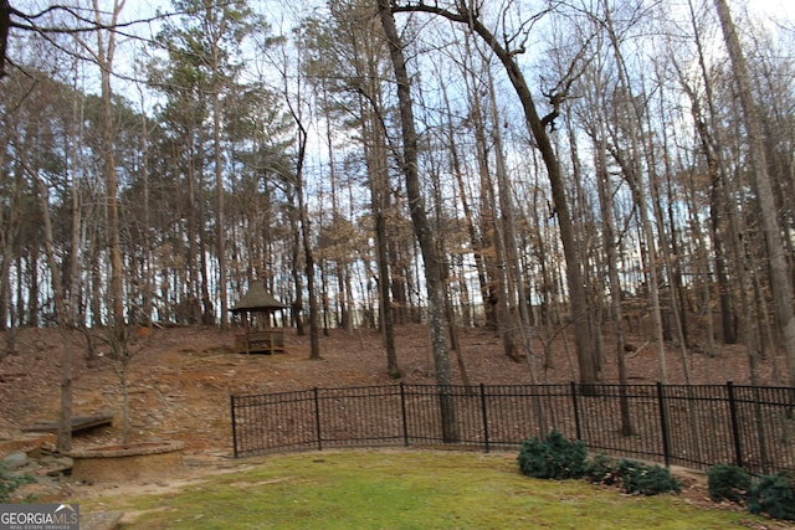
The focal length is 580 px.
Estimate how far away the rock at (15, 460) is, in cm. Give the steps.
Endpoints: (0, 463), (26, 454)
True span: about 43.7 cm
Span in pixels = sqrt((26 - 0)^2 + (463 - 454)^2) = 28 px
Distance from the camera = focal length * true span / span in pixels = 580 * 43.7 / 28 = 905.2 cm
